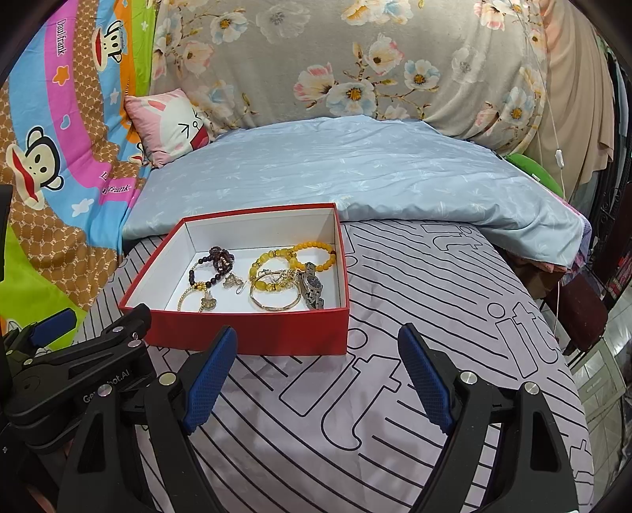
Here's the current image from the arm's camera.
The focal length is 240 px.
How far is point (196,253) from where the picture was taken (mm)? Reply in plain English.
Depth: 363 mm.
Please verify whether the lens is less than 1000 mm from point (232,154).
Yes.
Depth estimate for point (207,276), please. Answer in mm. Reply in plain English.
I'd estimate 313 mm.
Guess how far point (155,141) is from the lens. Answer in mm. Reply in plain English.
Depth: 679 mm.
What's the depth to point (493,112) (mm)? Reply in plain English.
I'd say 722 mm.
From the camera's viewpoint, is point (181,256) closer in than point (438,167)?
Yes.
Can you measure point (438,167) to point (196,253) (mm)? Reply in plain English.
approx 587 mm
